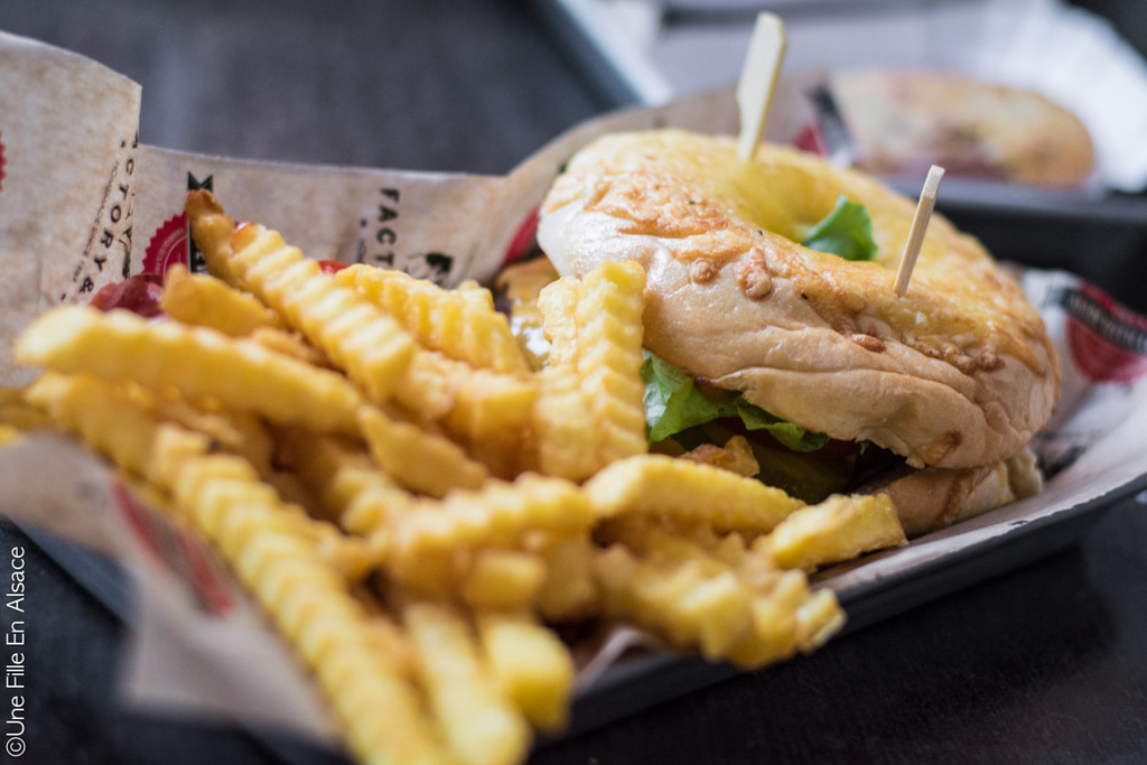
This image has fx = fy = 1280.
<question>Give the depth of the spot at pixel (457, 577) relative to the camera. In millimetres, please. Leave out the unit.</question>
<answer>214</answer>
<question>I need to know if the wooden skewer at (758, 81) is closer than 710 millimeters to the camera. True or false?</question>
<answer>true</answer>
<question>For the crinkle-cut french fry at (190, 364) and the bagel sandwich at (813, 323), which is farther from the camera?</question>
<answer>bagel sandwich</answer>
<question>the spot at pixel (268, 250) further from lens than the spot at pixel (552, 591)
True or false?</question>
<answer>true</answer>
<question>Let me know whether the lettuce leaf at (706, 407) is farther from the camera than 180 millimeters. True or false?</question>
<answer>true</answer>
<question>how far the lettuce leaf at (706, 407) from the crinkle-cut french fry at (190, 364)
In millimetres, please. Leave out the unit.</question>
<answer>111</answer>
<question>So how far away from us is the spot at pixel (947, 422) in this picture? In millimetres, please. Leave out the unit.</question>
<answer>272</answer>
